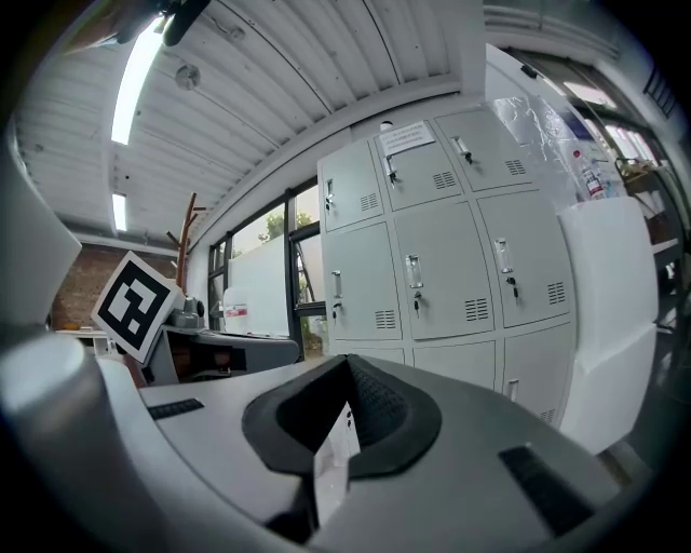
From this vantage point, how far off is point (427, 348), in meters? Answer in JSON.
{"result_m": 0.468}
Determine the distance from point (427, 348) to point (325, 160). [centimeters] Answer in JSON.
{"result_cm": 95.6}
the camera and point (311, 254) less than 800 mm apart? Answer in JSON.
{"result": false}
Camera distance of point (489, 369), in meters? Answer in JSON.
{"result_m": 0.367}
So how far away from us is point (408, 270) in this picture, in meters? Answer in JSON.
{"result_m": 0.516}
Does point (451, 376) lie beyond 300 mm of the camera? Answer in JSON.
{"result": true}
